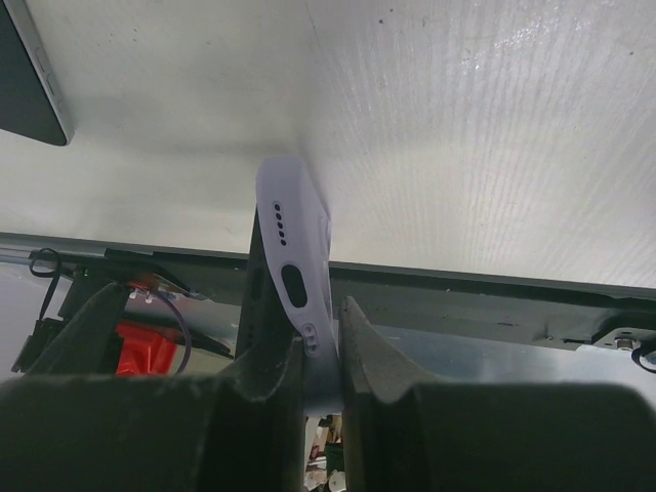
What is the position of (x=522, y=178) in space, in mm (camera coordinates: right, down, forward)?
(84, -32, 173)

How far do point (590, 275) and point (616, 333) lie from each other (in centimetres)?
11.8

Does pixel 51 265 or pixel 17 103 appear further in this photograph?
pixel 51 265

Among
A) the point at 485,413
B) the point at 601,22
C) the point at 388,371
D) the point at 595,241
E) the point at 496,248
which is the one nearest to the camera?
the point at 485,413

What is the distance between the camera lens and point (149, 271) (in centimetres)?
41.7

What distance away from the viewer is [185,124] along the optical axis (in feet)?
0.605

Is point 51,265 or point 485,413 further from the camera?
point 51,265

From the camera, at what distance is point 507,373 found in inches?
22.20

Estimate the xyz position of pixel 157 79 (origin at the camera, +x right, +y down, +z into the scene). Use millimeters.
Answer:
(-69, -69, 160)

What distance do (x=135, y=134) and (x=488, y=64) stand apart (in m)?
0.165

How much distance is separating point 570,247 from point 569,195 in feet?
0.177

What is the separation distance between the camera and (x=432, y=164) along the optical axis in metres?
0.177

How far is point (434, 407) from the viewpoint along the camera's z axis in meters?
0.032

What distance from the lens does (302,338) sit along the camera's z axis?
10.0 cm

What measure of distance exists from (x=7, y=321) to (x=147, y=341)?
0.225 m

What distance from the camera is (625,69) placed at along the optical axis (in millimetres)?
117

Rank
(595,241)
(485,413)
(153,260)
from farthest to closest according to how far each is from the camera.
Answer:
(153,260)
(595,241)
(485,413)

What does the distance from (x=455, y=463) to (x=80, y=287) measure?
1.659ft

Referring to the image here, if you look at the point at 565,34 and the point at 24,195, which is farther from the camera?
the point at 24,195

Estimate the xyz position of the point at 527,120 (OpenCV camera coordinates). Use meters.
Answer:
(0.071, -0.047, 0.142)

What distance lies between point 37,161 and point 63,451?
28.3cm

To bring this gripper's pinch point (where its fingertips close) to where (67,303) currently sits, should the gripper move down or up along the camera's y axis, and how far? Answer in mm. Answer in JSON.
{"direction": "down", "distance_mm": 40}

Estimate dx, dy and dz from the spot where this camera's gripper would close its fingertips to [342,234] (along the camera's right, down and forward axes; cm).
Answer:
(1.0, -2.9, 11.3)

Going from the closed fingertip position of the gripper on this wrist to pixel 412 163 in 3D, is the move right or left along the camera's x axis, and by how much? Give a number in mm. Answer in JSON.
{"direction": "right", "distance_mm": 39}

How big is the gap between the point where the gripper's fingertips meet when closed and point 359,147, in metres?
0.070

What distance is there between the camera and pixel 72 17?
5.49 inches

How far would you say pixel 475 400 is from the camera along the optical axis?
0.107 feet
